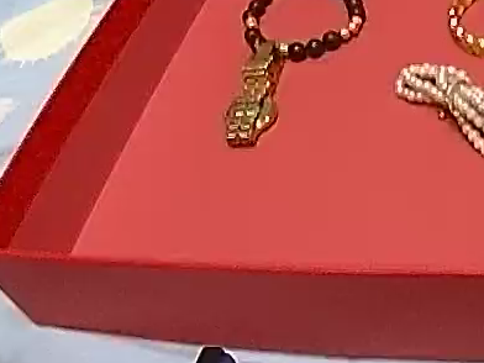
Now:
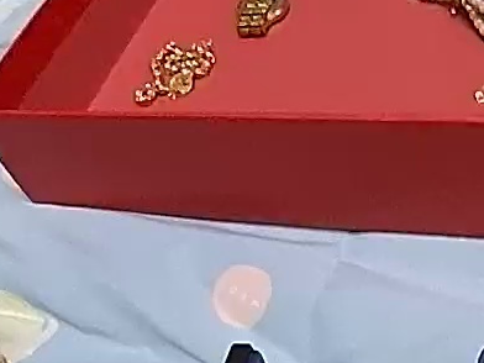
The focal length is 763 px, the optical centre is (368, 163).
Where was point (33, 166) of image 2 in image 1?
[32, 294]
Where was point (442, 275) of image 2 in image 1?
out of view
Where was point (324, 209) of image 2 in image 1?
[319, 341]
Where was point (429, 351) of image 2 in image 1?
out of view
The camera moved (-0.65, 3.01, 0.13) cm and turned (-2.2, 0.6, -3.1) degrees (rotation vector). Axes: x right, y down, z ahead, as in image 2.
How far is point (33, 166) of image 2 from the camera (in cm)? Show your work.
In image 1: (32, 294)
Lens distortion: too large to triangulate
Estimated depth ≈ 24.4 cm
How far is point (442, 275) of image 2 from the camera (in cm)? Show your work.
In image 1: out of view, so can't triangulate
Estimated depth ≈ 21.2 cm
